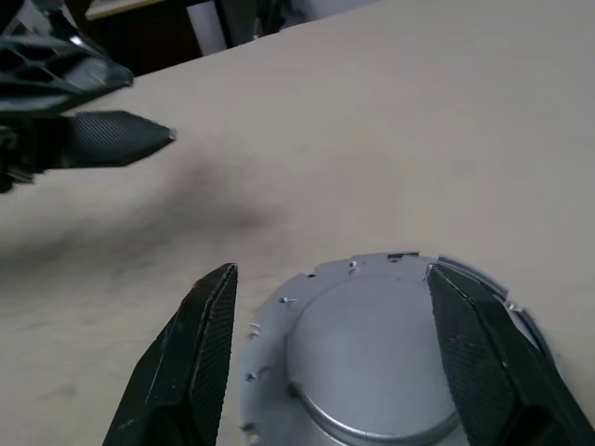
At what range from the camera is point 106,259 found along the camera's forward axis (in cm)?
19.1

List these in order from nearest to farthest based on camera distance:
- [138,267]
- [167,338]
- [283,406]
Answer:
1. [167,338]
2. [283,406]
3. [138,267]

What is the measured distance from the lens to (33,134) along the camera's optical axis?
0.532 ft

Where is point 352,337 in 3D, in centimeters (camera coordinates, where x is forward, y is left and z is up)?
(11.3, -1.8, -3.5)

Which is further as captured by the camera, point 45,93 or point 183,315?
point 45,93

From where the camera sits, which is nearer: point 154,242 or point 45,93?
point 45,93

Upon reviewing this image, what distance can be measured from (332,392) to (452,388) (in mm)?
32

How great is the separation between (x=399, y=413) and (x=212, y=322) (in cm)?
5.4

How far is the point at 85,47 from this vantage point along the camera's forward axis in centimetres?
13.4

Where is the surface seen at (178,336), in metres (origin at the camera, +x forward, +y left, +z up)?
(0.072, 0.023, -0.022)

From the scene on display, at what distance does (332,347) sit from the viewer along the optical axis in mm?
111

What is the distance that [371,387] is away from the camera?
0.326ft

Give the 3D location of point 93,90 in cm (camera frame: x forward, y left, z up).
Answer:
(13.3, 7.4, 4.9)

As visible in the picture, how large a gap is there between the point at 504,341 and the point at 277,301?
8.0 centimetres

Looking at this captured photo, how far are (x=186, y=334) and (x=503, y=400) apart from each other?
2.35 inches

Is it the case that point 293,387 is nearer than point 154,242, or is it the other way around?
point 293,387

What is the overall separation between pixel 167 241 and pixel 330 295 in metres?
0.105

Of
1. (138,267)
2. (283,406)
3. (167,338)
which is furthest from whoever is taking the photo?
(138,267)

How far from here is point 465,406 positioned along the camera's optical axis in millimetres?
76

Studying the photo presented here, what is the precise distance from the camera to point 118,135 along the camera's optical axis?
170 mm

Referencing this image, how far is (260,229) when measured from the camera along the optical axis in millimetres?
188

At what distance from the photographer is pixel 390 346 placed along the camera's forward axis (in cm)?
10.8

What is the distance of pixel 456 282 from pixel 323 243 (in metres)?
0.081
